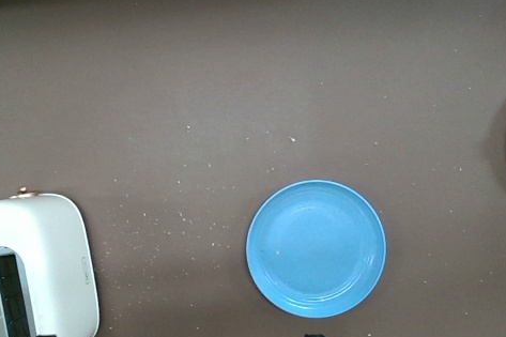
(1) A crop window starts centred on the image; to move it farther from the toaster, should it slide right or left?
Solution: right
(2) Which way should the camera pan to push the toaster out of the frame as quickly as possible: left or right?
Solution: right
